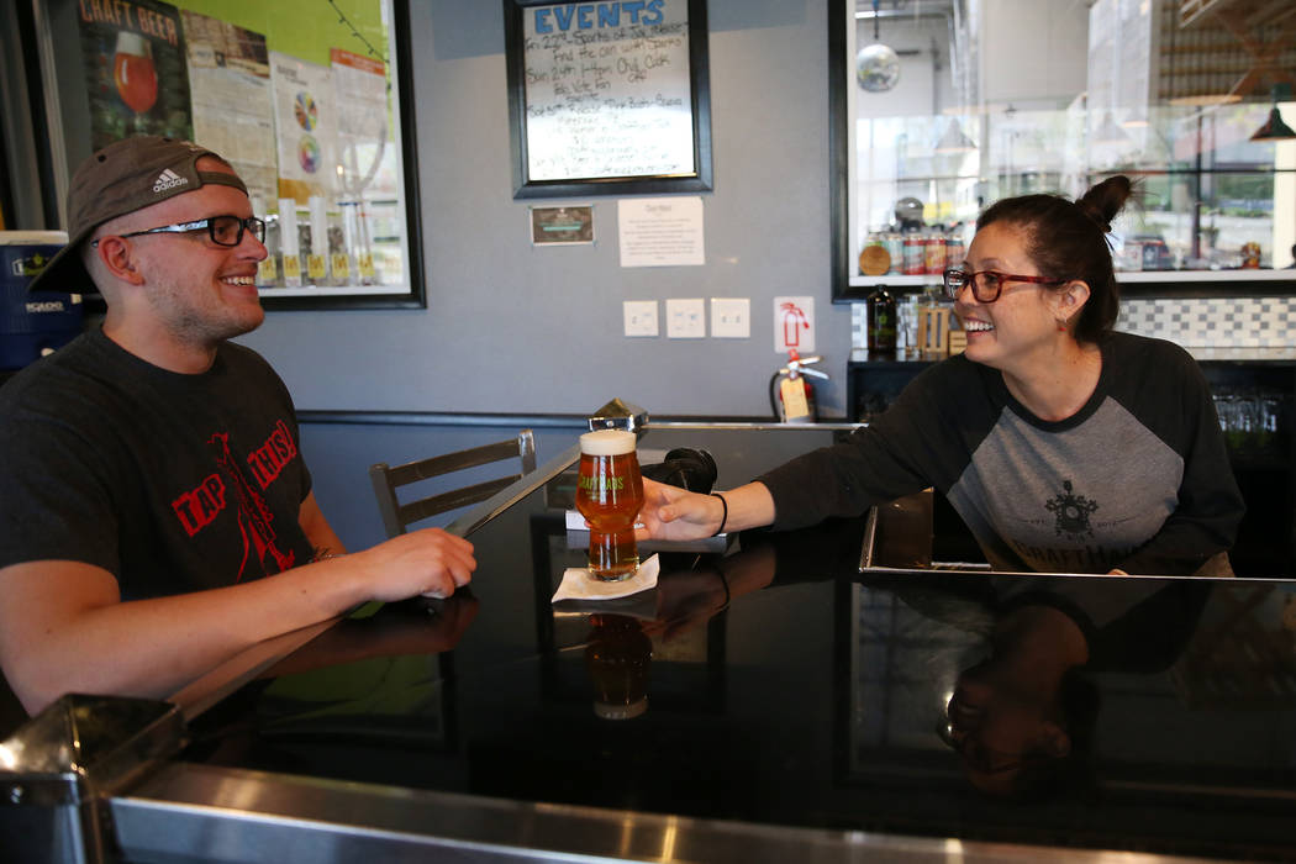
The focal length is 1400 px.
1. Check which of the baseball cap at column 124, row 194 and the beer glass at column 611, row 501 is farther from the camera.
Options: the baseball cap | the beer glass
the baseball cap
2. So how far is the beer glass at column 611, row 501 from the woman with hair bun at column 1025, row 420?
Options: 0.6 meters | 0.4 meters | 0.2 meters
0.6 meters
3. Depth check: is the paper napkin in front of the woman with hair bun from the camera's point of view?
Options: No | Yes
Yes
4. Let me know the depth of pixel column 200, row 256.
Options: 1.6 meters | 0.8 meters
1.6 meters
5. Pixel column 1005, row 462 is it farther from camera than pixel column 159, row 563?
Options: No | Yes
Yes
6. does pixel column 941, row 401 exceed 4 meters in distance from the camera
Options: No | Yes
No
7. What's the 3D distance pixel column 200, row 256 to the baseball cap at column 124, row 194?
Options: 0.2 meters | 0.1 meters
0.1 meters
